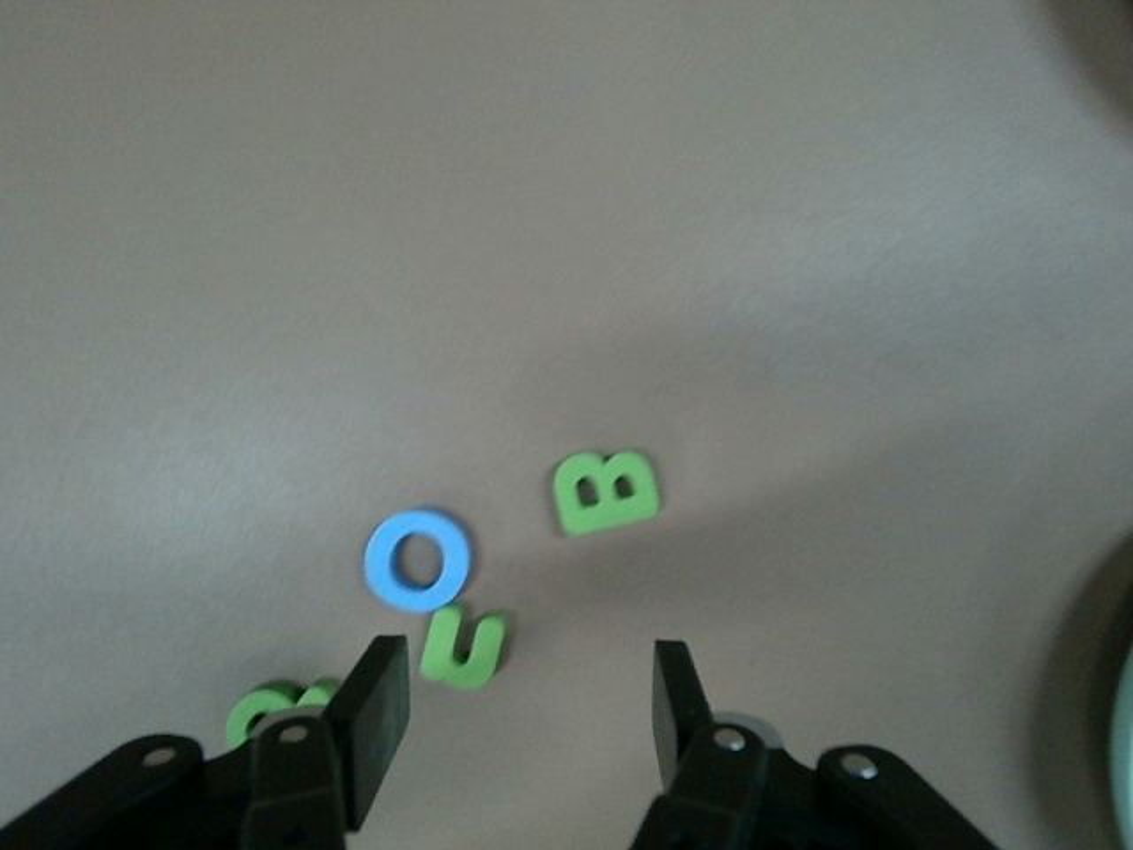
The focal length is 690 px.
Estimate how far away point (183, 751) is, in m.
0.107
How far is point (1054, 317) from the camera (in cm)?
22.8
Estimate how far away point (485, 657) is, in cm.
21.5
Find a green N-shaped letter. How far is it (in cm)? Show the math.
Pixel: (599, 491)
Edge pixels: (556, 499), (653, 476)
Size in pixels = √((653 − 556)² + (499 − 476)²) = 100 px
Real size ≈ 3.2 cm
Depth = focal length × real size / size in pixels = 690 × 3.2 / 100 = 22.1 cm
